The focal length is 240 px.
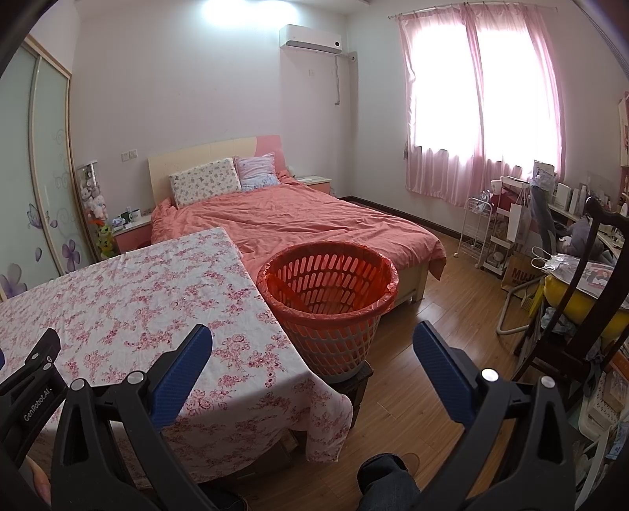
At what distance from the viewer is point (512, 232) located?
4.288 feet

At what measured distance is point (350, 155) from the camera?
3.165m

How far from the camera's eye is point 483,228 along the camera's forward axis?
6.152 ft

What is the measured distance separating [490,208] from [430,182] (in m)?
0.887

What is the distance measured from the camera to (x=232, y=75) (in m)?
1.938

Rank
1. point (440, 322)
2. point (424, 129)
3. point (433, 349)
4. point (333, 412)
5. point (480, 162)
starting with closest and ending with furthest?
point (433, 349) < point (333, 412) < point (440, 322) < point (480, 162) < point (424, 129)

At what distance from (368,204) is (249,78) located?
7.266 ft

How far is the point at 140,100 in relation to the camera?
1524 millimetres

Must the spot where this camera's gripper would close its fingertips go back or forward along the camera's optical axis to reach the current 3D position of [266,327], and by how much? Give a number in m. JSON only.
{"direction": "forward", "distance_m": 0.200}

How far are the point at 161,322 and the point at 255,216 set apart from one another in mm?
1353

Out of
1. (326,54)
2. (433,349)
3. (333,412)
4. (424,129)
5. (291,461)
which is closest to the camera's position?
(433,349)

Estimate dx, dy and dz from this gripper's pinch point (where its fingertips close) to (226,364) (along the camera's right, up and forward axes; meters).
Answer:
(-0.110, -0.098, 0.138)

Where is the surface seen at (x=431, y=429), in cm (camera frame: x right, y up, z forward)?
(46.6, -68.2, 69.3)

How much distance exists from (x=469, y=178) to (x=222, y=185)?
7.660 ft

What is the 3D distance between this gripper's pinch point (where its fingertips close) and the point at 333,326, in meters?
0.244

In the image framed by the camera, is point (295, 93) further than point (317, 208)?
Yes

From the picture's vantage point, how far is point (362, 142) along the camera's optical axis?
292.1cm

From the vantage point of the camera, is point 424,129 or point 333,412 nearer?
point 333,412

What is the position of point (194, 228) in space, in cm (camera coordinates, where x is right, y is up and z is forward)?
(-78.1, 18.6, 144.3)

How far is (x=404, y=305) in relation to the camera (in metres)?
1.402

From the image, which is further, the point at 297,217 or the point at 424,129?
the point at 424,129

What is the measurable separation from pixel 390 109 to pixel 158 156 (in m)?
2.601

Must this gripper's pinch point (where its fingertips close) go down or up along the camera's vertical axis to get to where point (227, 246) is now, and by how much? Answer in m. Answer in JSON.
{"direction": "up", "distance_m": 0.062}

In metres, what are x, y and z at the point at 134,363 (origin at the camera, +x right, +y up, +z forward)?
(-0.254, -0.151, 0.249)

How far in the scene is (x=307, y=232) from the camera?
4.276 feet

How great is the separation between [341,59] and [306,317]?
351.8cm

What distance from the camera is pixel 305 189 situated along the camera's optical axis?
2196mm
